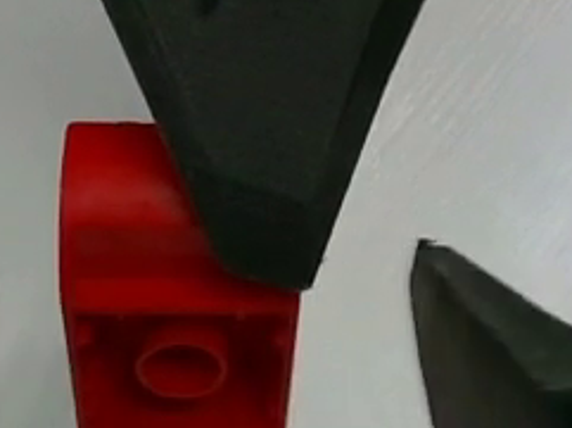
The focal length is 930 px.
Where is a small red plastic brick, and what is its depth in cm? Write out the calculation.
Location: (183, 345)
Edges: (60, 288), (278, 288)
Apparent span = 278 − 60 = 218 px
Real span ≈ 2.8 cm
Depth = focal length × real span / apparent span = 930 × 2.8 / 218 = 11.9 cm
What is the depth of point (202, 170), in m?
0.109
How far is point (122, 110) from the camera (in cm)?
32.9
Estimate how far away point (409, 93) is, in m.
0.338
